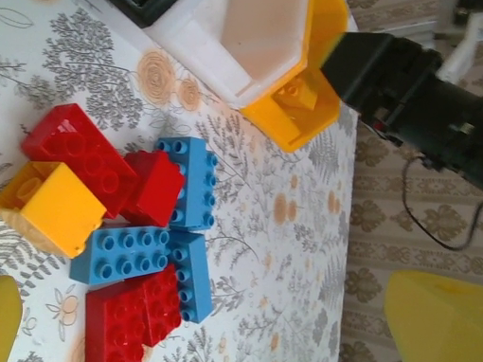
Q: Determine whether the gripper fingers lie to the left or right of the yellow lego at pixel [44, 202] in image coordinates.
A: right
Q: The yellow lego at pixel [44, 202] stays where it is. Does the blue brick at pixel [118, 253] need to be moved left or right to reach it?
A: left
